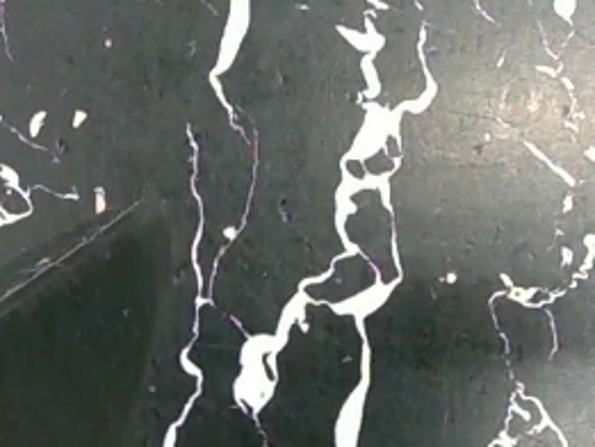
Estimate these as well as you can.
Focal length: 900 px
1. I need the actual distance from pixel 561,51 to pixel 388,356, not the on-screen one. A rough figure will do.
around 95 mm
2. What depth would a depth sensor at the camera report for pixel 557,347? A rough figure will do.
around 237 mm
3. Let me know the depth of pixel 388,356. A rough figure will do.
around 244 mm
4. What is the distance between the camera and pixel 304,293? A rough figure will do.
around 248 mm
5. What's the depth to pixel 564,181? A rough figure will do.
around 237 mm
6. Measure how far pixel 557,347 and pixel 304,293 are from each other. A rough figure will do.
around 69 mm
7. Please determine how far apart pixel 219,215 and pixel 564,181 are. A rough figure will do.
around 94 mm
